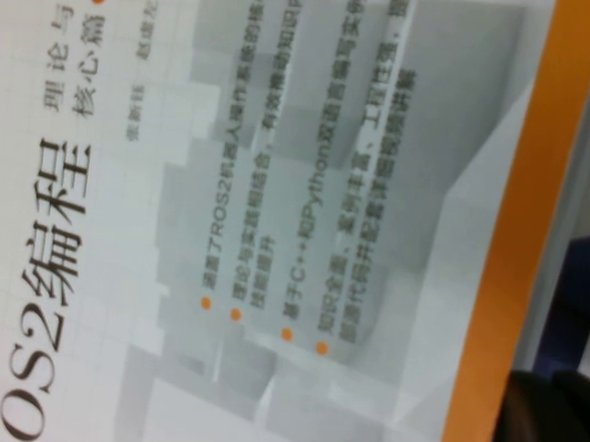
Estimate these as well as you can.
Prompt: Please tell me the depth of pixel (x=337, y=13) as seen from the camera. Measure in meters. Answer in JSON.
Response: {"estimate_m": 0.135}

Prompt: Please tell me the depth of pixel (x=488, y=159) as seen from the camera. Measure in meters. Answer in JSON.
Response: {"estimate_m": 0.121}

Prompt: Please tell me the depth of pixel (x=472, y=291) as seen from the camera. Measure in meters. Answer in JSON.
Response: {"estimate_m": 0.121}

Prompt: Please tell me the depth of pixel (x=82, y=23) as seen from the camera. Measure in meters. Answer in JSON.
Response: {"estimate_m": 0.162}

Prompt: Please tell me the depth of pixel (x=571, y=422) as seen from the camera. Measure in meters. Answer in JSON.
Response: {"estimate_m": 0.095}

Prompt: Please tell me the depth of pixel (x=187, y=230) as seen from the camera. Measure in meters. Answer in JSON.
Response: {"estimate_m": 0.150}

